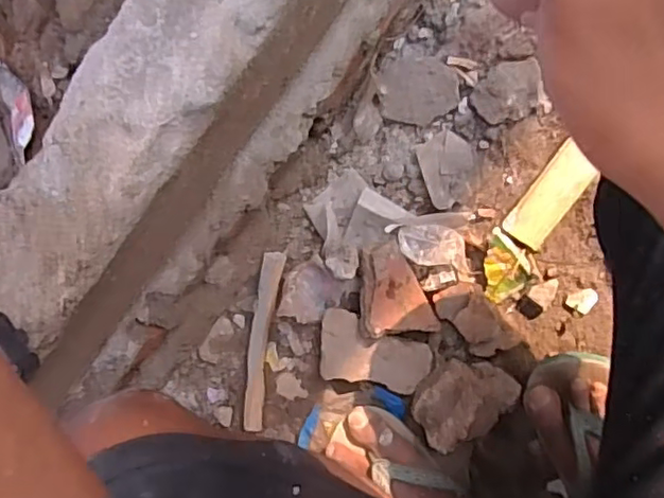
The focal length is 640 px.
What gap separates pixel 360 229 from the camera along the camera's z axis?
658mm

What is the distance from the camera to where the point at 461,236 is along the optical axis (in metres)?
0.64

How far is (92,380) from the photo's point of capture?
1.884 feet

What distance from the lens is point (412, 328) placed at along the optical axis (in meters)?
0.64

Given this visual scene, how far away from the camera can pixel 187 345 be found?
0.67m

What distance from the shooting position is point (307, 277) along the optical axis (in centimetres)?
65.9

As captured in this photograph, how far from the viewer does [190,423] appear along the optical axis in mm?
401

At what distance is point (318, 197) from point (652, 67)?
1.737ft

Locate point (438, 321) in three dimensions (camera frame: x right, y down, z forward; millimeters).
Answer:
(108, 73, 651)

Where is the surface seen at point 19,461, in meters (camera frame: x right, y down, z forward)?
(-0.093, 0.063, 0.192)

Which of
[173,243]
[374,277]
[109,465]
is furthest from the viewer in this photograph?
[374,277]

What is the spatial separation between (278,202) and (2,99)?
10.24 inches

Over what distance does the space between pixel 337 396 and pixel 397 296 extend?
130 millimetres

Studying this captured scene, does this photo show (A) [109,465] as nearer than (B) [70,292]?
Yes

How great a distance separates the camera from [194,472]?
0.33m

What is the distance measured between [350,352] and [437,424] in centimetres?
10.9

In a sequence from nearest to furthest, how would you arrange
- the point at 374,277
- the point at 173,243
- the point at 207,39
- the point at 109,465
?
the point at 109,465 < the point at 207,39 < the point at 173,243 < the point at 374,277

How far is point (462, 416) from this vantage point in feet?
2.03

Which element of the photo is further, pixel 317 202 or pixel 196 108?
pixel 317 202

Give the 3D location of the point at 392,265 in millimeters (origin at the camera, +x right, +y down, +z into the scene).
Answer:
(60, 16, 630)

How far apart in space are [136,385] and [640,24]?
1.991 feet

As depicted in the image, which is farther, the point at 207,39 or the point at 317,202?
the point at 317,202

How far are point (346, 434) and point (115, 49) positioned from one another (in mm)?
452
